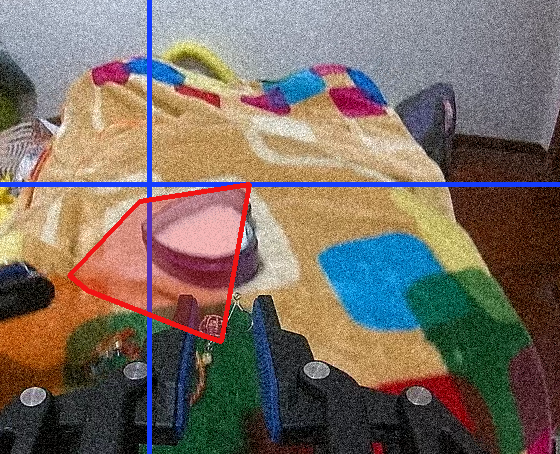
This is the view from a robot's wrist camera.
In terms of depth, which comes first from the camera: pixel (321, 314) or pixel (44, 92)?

pixel (321, 314)

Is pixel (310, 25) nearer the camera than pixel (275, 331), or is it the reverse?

pixel (275, 331)

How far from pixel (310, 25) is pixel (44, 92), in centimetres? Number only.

140.4

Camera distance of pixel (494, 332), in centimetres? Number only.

21.8

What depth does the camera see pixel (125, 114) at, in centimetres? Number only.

59.2

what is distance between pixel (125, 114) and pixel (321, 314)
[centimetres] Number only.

56.9

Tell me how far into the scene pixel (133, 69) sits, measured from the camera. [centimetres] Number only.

64.5

